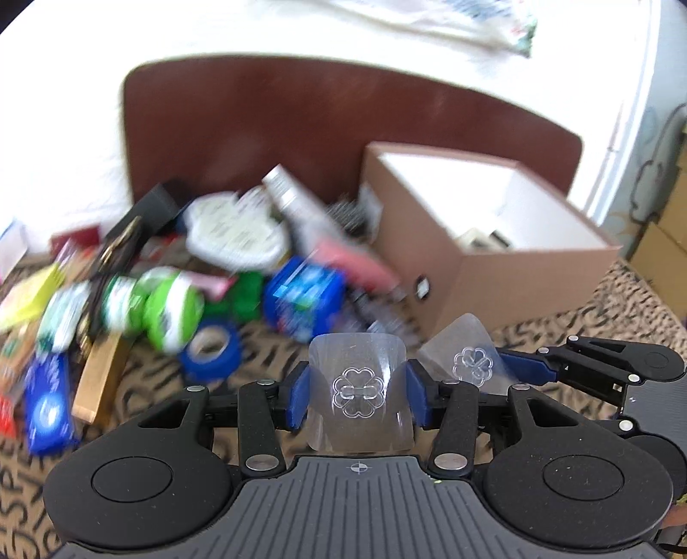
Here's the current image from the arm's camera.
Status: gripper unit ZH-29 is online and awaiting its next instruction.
Does the gap between the lens and the open brown cardboard box @ <507, 275> exceed 20 centimetres?

yes

how far is the spot @ <359, 391> from the blue tape roll @ <213, 348> in real life
Measure in cm. Round it.

18 centimetres

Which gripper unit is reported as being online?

The gripper unit reported as online is ZH-29.

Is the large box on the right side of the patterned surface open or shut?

The large box is open at the top.

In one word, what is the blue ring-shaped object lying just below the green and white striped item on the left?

Tape

Given the dark brown board @ <301, 125> and the blue tape roll @ <213, 348>, return the one farther from the camera.

the dark brown board

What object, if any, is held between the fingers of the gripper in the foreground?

The gripper does not appear to be holding any object.

How far does the blue packet @ <305, 297> lie from the point of view of this shot? Measure in cm. Round it.

27 centimetres

